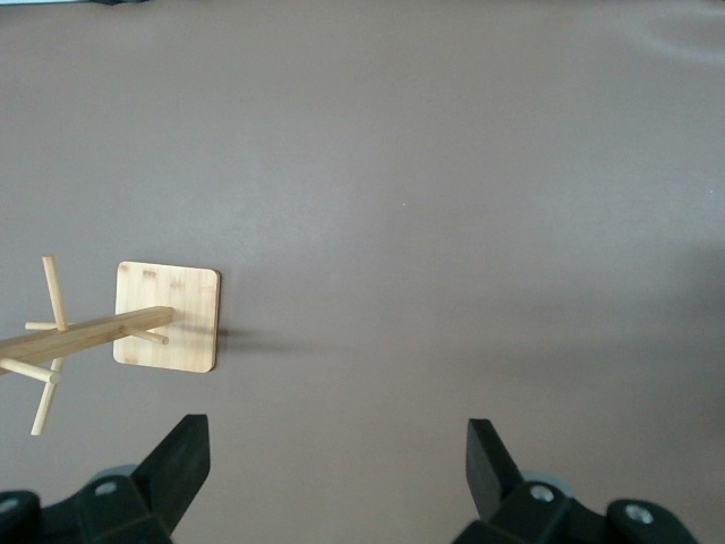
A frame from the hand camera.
<question>Is a rack visible? Return JSON.</question>
<answer>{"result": true}</answer>
<question>Please tell me the depth of point column 96, row 44 as seen from the camera. Give it in millimeters. Return JSON.</question>
<answer>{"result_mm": 665}</answer>
<question>what is distance of point column 376, row 41 to the camera
Give it in millimeters. Return JSON.</question>
<answer>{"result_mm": 635}</answer>
